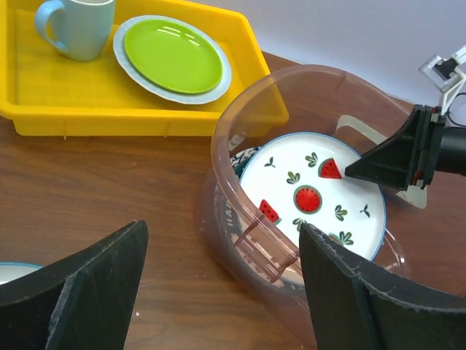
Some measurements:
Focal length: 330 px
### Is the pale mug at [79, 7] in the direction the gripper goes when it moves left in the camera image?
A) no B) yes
B)

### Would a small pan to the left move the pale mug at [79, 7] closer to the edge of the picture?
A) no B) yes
A)

